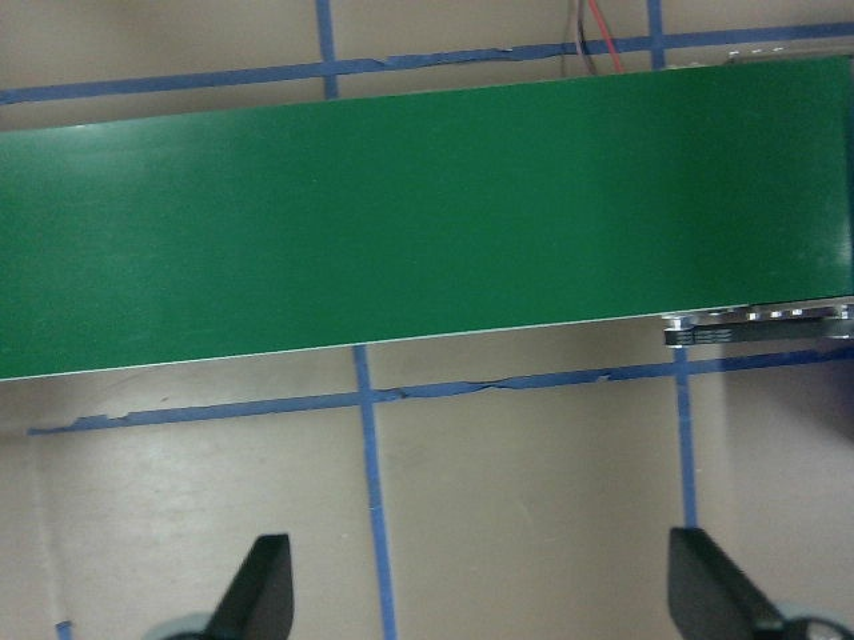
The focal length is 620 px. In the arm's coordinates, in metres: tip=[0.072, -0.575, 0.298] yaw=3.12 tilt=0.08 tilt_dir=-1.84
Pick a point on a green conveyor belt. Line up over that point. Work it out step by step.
Green conveyor belt: at (170, 239)
Where the gripper would land: (440, 392)
Error right in the picture ≈ -0.163 m
Error up in the picture ≈ 0.105 m
Picture right, in the arm's axes = (cos(yaw), sin(yaw)) = (cos(3.12), sin(3.12)) = (-1.000, 0.022)
Picture up, in the arm's axes = (-sin(yaw), cos(yaw)) = (-0.022, -1.000)
Move = error right × picture right + error up × picture up = -0.163 × (-1.000, 0.022) + 0.105 × (-0.022, -1.000) = (0.161, -0.109) m
Goal = tip + move = (0.072, -0.575) + (0.161, -0.109) = (0.233, -0.684) m
Length of the move = √(0.161² + (-0.109)²) = 0.194 m
Lined up to begin with (within 0.02 m)? 0.194 ≥ 0.02, so no
